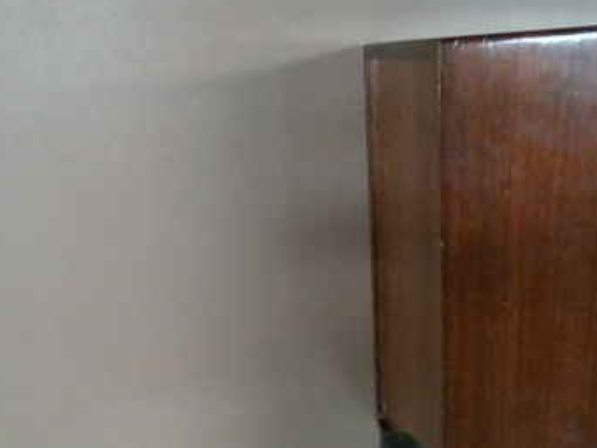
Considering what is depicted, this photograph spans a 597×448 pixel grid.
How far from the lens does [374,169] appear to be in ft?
1.92

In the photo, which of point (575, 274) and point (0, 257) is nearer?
point (575, 274)

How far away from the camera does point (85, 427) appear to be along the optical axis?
25.17 inches

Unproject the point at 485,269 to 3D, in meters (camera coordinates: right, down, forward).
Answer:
(0.106, 0.026, 0.405)

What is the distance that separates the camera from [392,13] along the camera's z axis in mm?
575

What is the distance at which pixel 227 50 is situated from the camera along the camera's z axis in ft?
1.87

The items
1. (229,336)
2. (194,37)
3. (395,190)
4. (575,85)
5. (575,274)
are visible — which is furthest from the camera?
(229,336)

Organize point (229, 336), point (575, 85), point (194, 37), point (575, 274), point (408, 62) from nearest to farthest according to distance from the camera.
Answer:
point (575, 85) → point (575, 274) → point (408, 62) → point (194, 37) → point (229, 336)

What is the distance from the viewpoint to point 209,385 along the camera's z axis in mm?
640

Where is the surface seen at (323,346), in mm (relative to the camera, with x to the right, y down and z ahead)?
(22, 114, 640)

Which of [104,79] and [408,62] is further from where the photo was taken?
[104,79]

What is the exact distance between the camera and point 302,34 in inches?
22.54

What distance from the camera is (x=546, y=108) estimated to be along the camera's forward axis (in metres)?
0.39

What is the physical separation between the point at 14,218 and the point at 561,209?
44.2cm

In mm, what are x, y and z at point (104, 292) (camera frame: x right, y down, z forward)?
(-178, 63, 609)

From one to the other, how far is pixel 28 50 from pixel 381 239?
1.112ft

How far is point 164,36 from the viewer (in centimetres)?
56.2

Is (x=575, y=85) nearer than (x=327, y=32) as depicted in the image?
Yes

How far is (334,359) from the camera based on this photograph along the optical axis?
25.33 inches

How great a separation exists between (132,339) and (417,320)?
279mm

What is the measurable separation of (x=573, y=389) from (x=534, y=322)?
0.05m

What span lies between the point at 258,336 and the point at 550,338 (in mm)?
284

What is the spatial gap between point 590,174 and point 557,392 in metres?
0.13
